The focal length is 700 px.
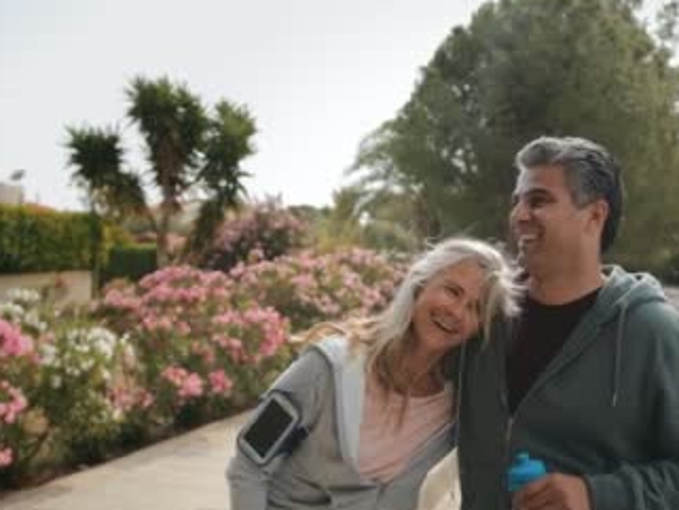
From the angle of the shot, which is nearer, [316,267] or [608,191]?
[608,191]

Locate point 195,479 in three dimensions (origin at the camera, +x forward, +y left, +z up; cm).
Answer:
(560, 117, -182)

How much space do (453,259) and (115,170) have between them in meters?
14.9

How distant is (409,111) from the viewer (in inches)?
1211

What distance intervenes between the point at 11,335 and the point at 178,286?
3.99m

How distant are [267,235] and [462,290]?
17.0 m

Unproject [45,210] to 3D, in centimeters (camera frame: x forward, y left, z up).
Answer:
(2037, 857, 129)

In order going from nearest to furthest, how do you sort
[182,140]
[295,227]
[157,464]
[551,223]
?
[551,223] → [157,464] → [182,140] → [295,227]

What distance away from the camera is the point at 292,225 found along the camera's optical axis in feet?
62.8

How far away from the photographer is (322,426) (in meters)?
1.90

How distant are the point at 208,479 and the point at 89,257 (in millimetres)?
18637

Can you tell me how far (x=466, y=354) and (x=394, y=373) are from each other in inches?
8.4

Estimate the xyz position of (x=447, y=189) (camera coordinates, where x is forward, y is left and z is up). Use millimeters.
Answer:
(29521, -4487, 2712)

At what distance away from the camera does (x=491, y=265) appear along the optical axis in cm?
200

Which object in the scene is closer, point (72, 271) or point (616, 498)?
point (616, 498)

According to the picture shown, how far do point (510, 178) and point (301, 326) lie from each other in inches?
728

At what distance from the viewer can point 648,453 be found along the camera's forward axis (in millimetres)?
1629

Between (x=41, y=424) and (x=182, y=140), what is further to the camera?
(x=182, y=140)

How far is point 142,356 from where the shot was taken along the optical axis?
7502mm

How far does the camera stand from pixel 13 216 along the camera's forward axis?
61.6 ft

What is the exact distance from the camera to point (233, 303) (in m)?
9.93

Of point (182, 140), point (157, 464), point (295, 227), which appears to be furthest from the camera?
point (295, 227)

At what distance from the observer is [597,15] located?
2838 centimetres
